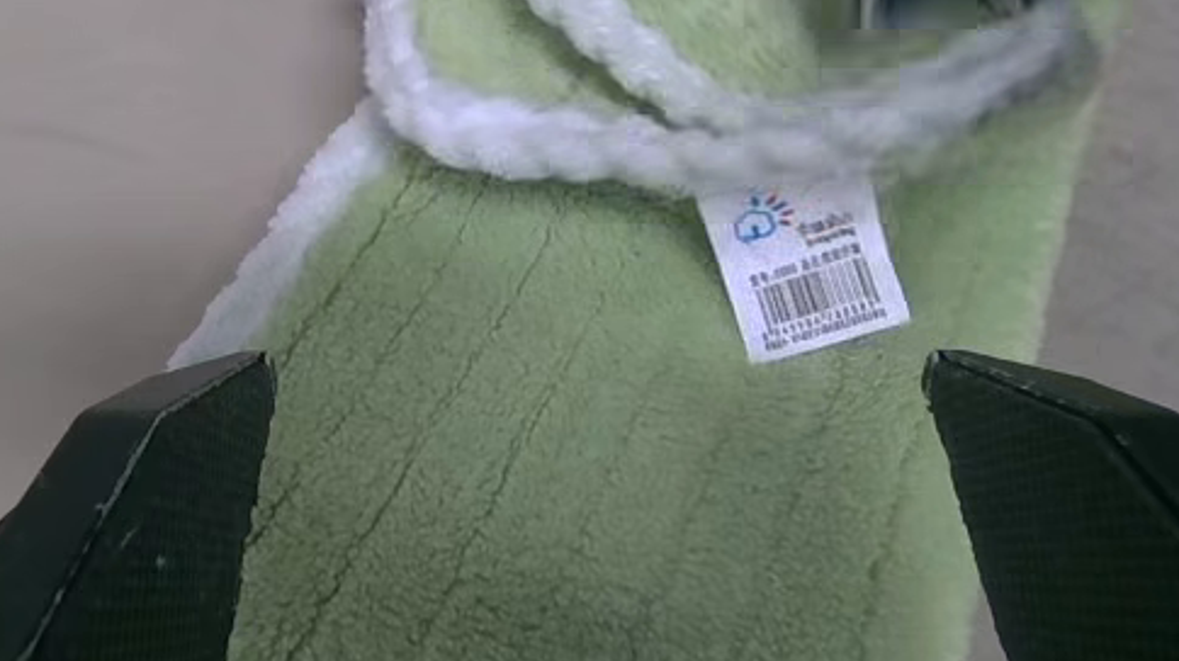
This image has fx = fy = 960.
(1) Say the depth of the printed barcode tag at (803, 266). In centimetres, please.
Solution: The range from the camera to the printed barcode tag at (803, 266) is 14.0 cm.
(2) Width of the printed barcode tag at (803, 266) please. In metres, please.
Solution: In reality, the printed barcode tag at (803, 266) is 0.024 m wide.
